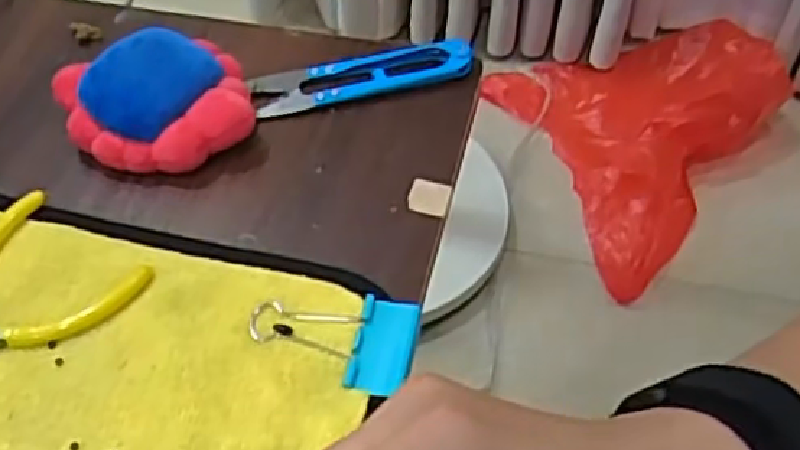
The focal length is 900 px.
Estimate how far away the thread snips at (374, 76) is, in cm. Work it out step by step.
Opposite edges: (256, 96), (472, 50)
Real span ≈ 10.7 cm
Span in pixels = √((472 - 256)² + (96 - 50)²) = 221 px
Depth = focal length × real span / span in pixels = 900 × 10.7 / 221 = 43.6 cm
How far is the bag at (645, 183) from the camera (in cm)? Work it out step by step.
Opposite edges: (574, 192), (783, 58)
Real span ≈ 30.3 cm
Span in pixels = √((783 - 574)² + (192 - 58)²) = 248 px
Depth = focal length × real span / span in pixels = 900 × 30.3 / 248 = 110.0 cm
